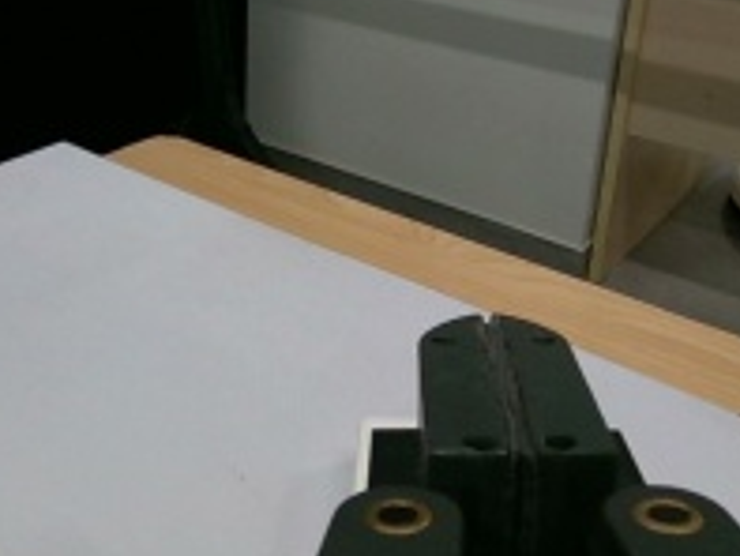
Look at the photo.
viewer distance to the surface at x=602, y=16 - 1.41 metres.
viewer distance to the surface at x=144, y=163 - 0.68 metres.
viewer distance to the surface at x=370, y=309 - 0.46 metres.
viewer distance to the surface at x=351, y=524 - 0.07 metres.
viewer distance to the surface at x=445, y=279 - 0.52 metres.
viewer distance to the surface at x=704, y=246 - 1.78 metres.
